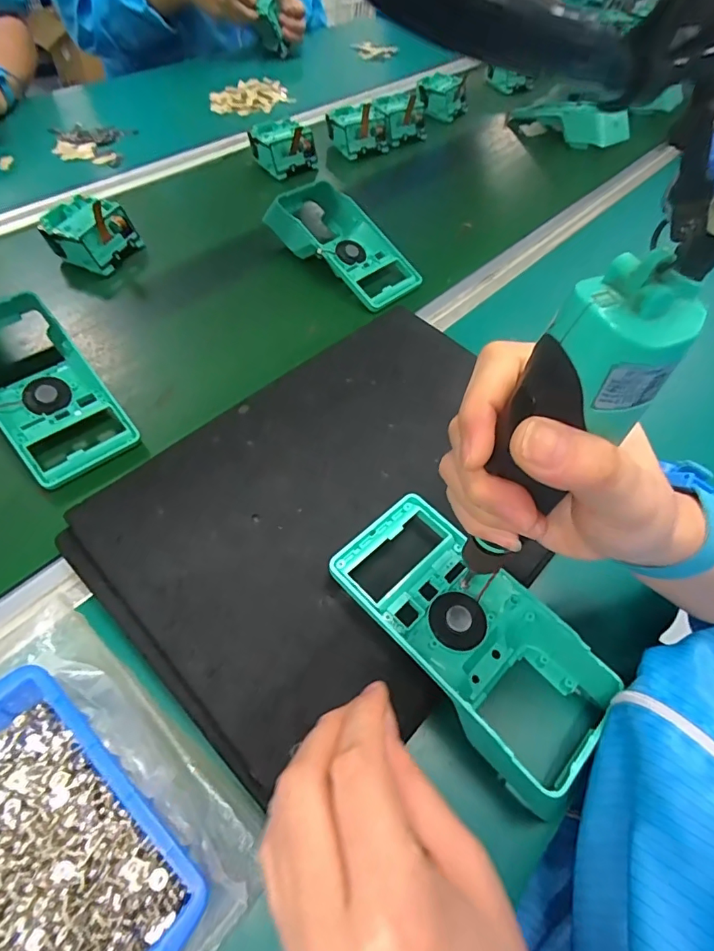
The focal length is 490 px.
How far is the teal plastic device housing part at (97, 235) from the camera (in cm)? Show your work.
Opposite edges: (60, 203), (113, 273)
True span: about 9.5 cm
Apparent span = sqrt((113 - 60)^2 + (273 - 203)^2) = 88 px
Distance = focal length * true span / apparent span = 490 * 9.5 / 88 = 52.9 cm
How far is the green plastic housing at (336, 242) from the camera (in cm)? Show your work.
Opposite edges: (288, 191), (398, 300)
True span: about 17.3 cm
Apparent span = sqrt((398 - 288)^2 + (300 - 191)^2) = 155 px
Distance = focal length * true span / apparent span = 490 * 17.3 / 155 = 54.7 cm
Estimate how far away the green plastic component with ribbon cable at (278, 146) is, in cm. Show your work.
Opposite edges: (253, 156), (314, 141)
True span: about 8.7 cm
Apparent span = sqrt((314 - 253)^2 + (156 - 141)^2) = 63 px
Distance = focal length * true span / apparent span = 490 * 8.7 / 63 = 67.7 cm
